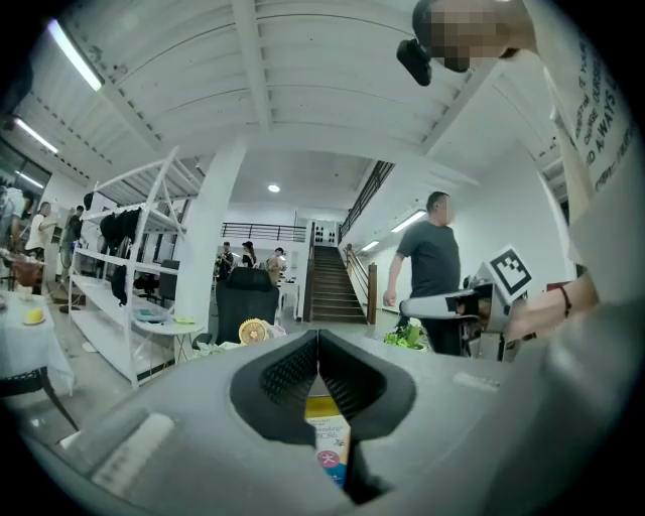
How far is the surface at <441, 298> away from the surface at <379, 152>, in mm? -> 2041mm
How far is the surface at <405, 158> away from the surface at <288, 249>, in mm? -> 5762mm
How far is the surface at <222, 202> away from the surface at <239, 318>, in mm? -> 1130mm
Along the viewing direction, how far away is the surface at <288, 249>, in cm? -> 672.8cm
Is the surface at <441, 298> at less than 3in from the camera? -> no
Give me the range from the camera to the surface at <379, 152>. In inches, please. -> 63.0in
